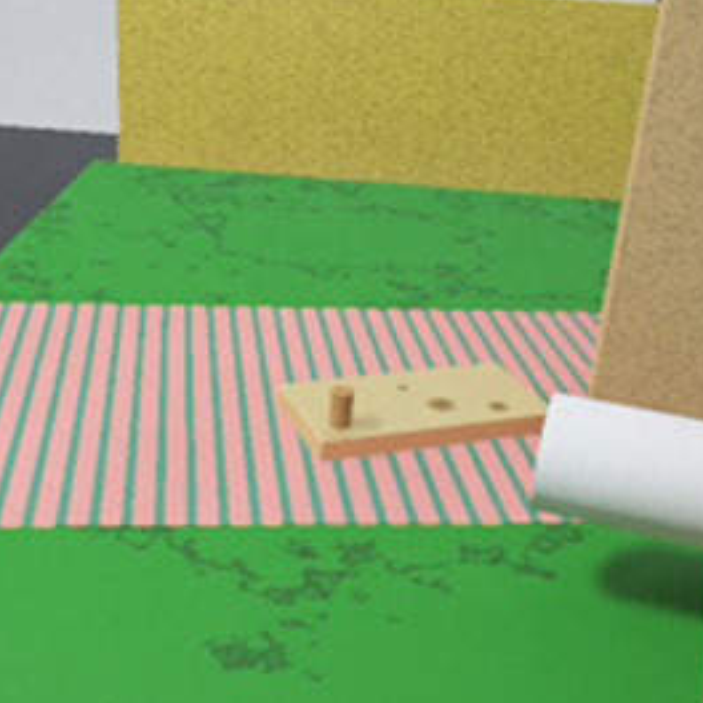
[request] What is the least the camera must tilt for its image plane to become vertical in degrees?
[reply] 23
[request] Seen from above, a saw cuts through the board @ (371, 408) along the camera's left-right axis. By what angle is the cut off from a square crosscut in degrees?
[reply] 66
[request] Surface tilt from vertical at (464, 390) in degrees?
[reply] 89
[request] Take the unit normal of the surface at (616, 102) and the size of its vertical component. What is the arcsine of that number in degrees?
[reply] 0
